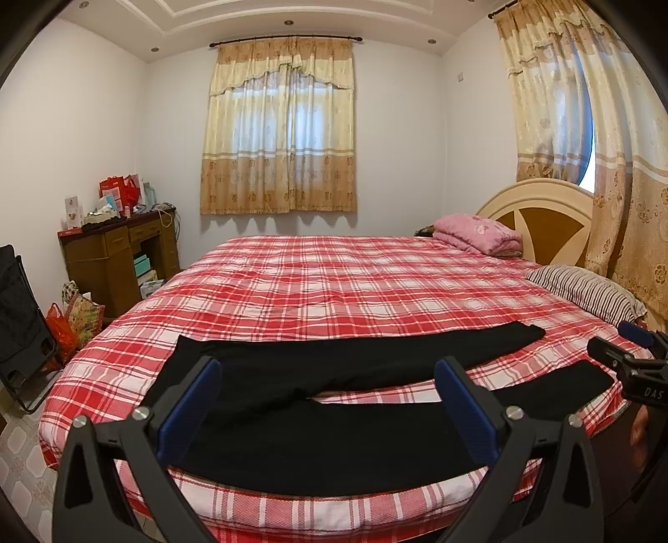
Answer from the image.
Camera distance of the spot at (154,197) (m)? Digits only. 2.15
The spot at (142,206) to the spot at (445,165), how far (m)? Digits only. 3.09
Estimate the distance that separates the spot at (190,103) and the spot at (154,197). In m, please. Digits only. 1.08
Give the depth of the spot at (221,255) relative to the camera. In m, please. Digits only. 1.14
